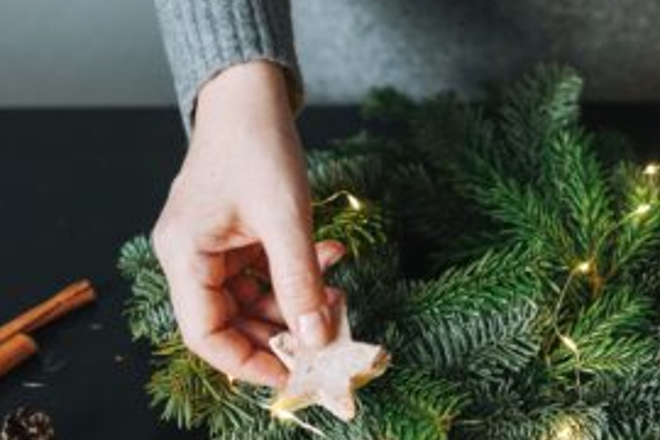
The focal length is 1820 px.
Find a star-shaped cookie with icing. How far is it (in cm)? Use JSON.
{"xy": [328, 370], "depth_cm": 82.9}
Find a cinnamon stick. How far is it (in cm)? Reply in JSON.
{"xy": [15, 328], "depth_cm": 97.9}
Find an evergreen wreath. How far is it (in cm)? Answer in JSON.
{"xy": [492, 365], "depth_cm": 87.0}
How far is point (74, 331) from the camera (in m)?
0.99
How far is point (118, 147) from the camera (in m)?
1.14
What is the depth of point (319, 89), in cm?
124.2
